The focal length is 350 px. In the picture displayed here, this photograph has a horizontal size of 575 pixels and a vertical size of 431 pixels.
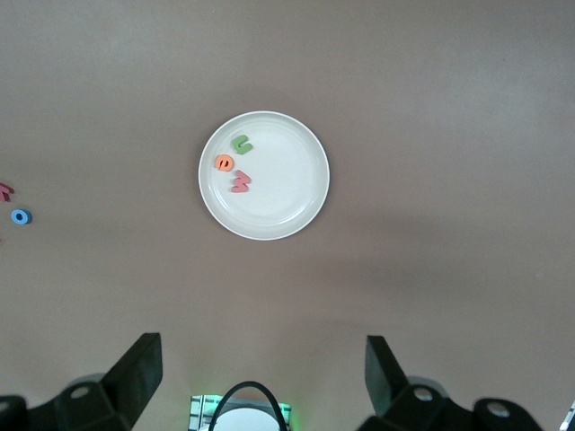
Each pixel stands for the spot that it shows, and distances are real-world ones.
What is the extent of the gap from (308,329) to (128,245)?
1.143 feet

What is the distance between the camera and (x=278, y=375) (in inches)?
26.04

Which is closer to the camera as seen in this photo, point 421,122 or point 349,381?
point 421,122

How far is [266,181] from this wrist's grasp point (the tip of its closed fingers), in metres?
0.405

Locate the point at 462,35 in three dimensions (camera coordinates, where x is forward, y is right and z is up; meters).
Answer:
(0.502, 0.252, 0.265)

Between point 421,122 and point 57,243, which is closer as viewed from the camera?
point 421,122

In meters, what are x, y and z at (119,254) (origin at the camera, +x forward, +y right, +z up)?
(0.584, -0.288, -0.064)

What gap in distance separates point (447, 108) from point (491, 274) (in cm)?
30.5

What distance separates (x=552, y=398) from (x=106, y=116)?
38.32 inches

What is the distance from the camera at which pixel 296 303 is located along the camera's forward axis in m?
0.618

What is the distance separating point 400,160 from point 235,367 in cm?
47.8

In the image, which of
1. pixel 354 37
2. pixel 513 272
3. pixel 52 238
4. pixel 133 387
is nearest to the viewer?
pixel 133 387

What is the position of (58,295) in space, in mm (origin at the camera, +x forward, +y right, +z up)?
(601, -403, -138)

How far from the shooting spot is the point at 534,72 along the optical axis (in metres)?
0.520

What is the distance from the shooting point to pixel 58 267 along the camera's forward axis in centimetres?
58.6

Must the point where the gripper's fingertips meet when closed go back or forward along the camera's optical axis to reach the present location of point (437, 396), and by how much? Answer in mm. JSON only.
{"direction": "back", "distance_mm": 61}

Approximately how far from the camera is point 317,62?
507 mm

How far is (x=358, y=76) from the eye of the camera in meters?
0.514

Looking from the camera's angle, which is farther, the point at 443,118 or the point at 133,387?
the point at 443,118

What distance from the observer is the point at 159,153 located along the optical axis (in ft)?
1.764

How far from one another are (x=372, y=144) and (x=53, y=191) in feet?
1.676

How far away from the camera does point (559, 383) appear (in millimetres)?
686

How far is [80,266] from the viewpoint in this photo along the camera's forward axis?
1.926 feet

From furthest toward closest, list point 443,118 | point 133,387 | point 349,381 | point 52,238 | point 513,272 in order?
point 349,381 > point 513,272 > point 52,238 > point 443,118 > point 133,387

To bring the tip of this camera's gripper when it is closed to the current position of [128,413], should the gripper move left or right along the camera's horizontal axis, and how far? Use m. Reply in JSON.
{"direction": "left", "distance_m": 0.045}

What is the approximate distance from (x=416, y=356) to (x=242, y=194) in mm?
450

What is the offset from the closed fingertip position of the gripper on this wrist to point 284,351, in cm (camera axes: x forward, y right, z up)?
(48.3, 0.1, -19.1)
